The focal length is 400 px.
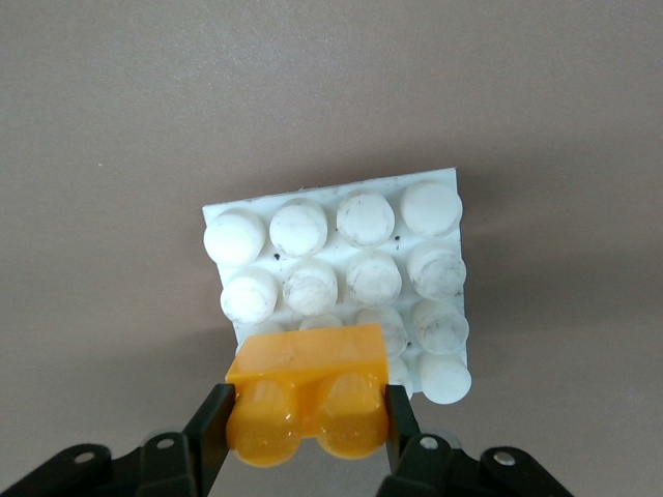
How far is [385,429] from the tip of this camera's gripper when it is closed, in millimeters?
37

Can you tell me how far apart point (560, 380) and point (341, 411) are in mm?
174

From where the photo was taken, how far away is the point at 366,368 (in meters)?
0.15

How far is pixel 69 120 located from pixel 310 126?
116mm

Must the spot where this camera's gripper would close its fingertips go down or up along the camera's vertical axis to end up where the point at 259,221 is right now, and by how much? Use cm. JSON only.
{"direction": "up", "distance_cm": 7.8}

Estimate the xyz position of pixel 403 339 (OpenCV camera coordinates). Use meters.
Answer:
(0.035, 0.044, 0.207)

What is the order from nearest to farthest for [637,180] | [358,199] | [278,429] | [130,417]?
[278,429]
[358,199]
[637,180]
[130,417]

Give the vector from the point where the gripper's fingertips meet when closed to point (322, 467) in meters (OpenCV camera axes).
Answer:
(0.002, 0.079, 0.099)

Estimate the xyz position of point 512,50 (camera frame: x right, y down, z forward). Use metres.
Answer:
(0.082, -0.094, 0.184)

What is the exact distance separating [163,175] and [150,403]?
0.14 meters

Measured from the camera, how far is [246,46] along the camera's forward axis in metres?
0.18

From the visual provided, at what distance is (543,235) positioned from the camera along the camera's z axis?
213mm

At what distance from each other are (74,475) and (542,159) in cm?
22.2

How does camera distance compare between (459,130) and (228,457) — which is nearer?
(459,130)

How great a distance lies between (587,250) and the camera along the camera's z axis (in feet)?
0.71

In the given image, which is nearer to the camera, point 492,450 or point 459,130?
point 492,450

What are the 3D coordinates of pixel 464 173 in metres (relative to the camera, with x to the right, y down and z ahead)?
(0.066, -0.040, 0.203)

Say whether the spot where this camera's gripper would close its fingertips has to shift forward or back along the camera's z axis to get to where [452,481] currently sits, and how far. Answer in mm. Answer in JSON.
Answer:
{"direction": "back", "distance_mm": 61}

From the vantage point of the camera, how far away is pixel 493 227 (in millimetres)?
212

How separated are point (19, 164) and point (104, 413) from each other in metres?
0.15

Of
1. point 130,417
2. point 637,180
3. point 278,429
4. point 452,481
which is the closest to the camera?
point 452,481

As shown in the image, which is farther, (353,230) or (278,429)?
(353,230)

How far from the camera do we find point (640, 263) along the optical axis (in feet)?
0.72

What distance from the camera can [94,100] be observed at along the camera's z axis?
0.622 ft

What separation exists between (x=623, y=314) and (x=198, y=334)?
24.4cm

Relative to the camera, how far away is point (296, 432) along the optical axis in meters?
0.14

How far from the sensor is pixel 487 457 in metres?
0.11
